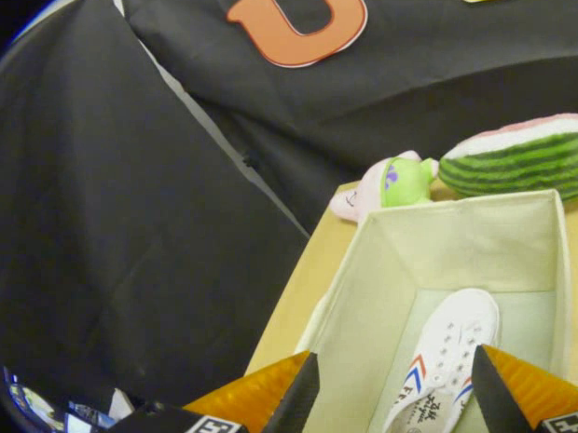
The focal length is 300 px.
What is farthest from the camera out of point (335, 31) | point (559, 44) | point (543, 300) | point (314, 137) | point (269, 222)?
point (269, 222)

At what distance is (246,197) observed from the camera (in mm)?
976

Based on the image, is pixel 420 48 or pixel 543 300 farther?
pixel 420 48

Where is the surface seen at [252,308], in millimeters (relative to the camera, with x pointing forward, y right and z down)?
(946, -137, 337)

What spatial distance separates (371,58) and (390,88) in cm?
9.6

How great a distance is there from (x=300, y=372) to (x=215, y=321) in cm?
83.4

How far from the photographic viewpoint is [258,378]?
0.382 ft

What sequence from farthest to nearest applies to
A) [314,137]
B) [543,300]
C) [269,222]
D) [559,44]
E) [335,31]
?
1. [269,222]
2. [314,137]
3. [335,31]
4. [559,44]
5. [543,300]

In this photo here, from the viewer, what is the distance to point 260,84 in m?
0.76

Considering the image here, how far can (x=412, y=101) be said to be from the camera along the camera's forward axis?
0.59m

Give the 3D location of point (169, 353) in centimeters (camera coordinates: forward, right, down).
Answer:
(75.6, -40.0, 43.5)

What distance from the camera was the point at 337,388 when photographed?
0.26 m

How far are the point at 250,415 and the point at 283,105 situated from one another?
813mm

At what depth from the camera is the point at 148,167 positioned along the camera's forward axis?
807 mm

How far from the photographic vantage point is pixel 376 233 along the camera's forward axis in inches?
12.58

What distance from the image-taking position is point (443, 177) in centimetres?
42.0

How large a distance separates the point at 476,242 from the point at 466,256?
0.03 meters

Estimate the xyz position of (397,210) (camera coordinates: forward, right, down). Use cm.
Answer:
(28.8, 10.8, -0.7)

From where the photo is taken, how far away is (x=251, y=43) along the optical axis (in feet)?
2.24

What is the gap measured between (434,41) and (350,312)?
60.1 cm

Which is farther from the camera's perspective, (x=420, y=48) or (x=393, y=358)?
(x=420, y=48)

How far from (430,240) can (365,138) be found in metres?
0.51

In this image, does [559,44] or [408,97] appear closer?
[559,44]
